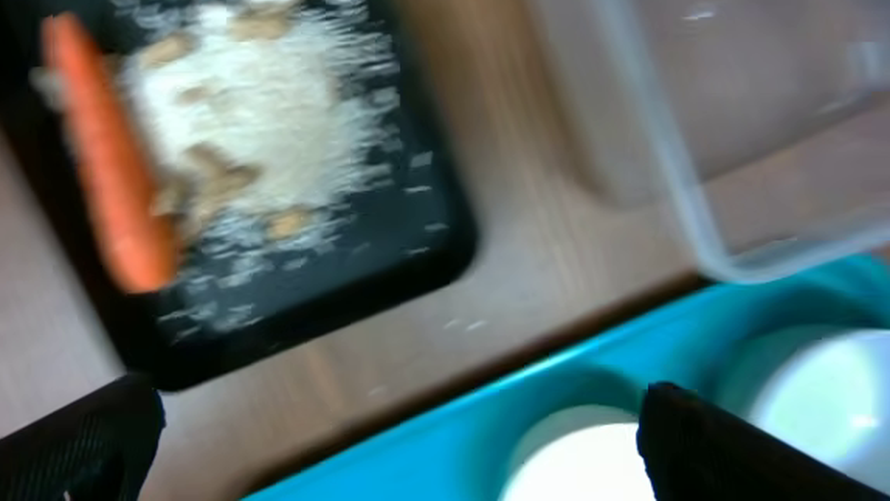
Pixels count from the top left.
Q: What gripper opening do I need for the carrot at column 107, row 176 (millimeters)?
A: 30
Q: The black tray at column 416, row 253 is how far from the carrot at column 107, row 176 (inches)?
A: 6.1
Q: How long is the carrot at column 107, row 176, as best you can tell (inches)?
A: 5.4
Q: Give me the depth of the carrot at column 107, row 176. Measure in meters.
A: 0.235
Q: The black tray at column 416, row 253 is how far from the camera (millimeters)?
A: 270
